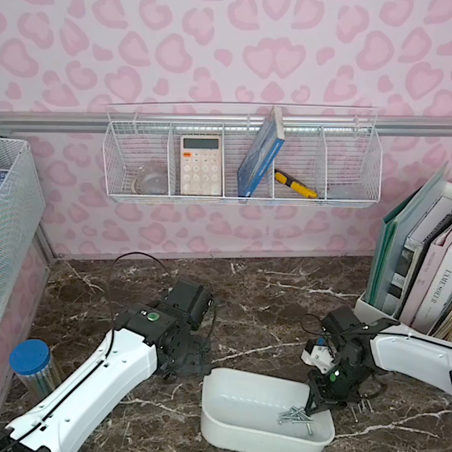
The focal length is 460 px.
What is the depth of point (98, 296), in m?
1.159
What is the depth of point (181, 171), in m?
0.974
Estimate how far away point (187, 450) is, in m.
0.899
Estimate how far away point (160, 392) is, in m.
0.979
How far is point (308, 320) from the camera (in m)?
1.098
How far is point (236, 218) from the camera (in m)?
1.188
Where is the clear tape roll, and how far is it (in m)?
(146, 180), 0.954 m
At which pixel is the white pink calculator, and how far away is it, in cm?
(201, 155), 96.4 cm
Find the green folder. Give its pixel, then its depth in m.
(391, 226), 0.848 m
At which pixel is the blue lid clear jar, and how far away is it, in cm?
(29, 358), 79.7 cm
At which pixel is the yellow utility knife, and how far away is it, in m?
(279, 175), 1.004 m
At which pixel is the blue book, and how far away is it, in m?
(266, 147), 0.890 m
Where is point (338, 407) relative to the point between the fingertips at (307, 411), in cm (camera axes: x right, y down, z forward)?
5.0, -2.5, -6.5
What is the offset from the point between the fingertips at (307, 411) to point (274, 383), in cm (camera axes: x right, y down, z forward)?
-6.7, -5.7, -0.8
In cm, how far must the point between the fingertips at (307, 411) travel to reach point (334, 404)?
9.1
